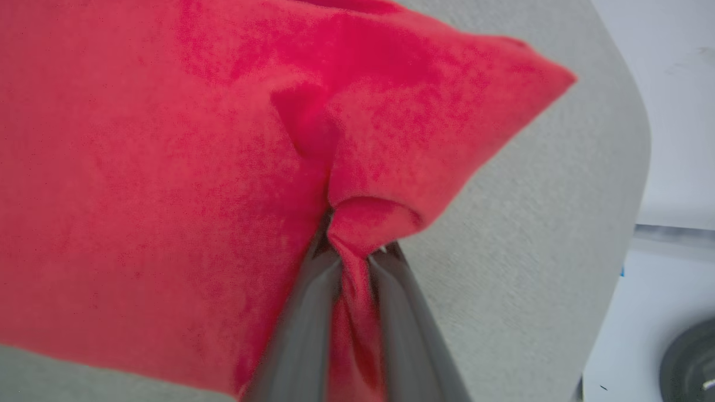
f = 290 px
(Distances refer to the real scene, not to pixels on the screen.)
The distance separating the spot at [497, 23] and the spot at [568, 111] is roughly 8.5 centimeters.
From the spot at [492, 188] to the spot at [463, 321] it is 8.4 centimeters.
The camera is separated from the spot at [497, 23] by 17.6 centimeters.
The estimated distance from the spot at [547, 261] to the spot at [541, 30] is 16.0 centimeters.
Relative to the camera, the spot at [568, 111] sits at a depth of 20.6 centimeters.
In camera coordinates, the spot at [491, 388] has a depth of 19.1 centimeters.
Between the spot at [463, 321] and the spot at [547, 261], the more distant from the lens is the spot at [547, 261].
